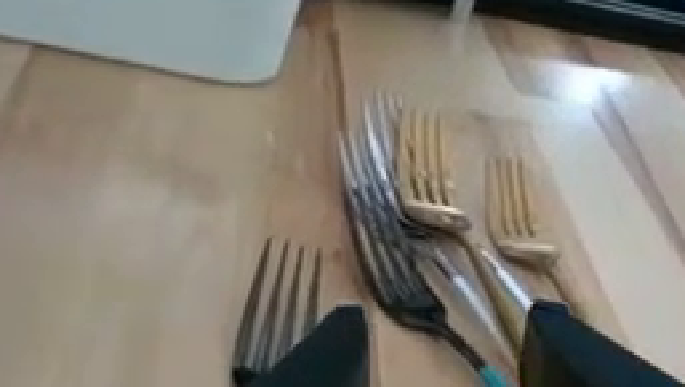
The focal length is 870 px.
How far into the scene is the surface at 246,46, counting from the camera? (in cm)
In this image, the depth of the surface at 246,46 is roughly 37.8 centimeters.
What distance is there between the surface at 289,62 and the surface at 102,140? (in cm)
The direct distance between the surface at 289,62 and the surface at 102,140 works out to 11.9 centimeters.
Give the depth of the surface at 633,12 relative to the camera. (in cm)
The surface at 633,12 lies at roughly 55.1 centimeters from the camera.
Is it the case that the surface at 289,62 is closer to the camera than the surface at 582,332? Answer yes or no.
No
